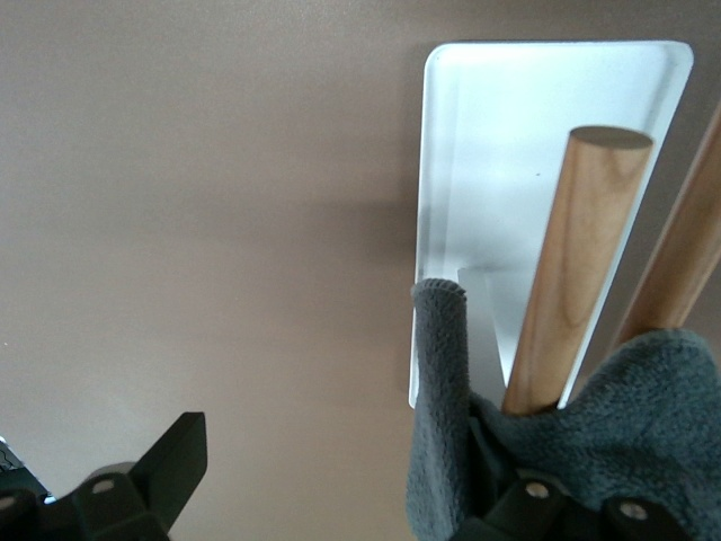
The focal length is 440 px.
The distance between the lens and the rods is 93mm.
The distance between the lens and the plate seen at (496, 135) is 207mm.
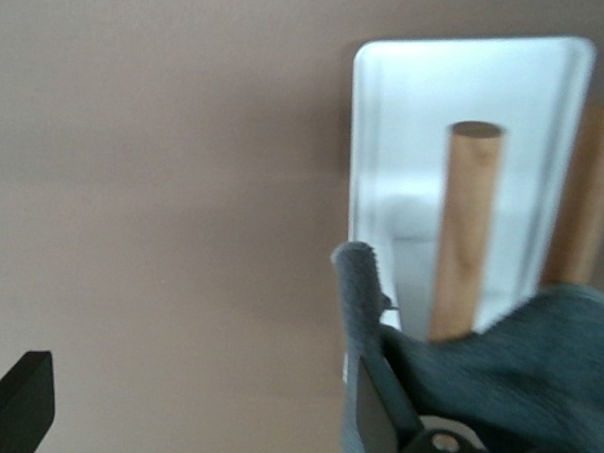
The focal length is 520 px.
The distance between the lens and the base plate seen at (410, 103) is 265mm.
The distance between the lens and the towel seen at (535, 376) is 157mm.
